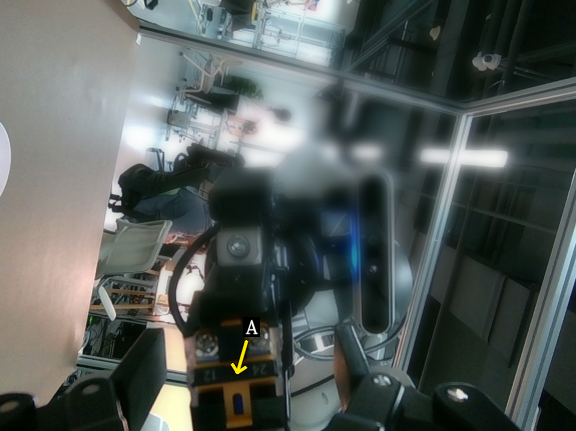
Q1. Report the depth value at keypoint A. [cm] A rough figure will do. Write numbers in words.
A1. Fourteen centimetres

